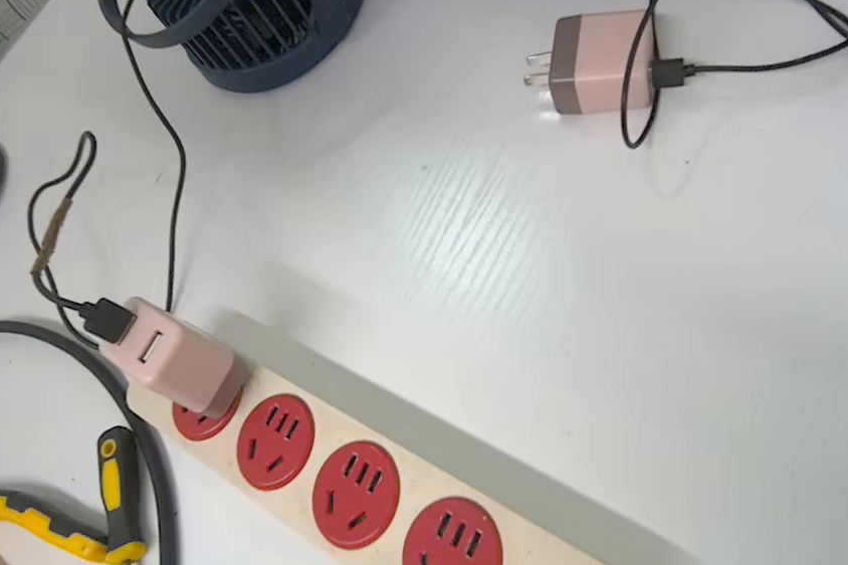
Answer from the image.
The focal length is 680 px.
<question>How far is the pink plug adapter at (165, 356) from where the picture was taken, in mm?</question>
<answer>266 millimetres</answer>
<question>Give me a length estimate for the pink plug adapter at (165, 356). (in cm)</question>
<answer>5.2 centimetres</answer>
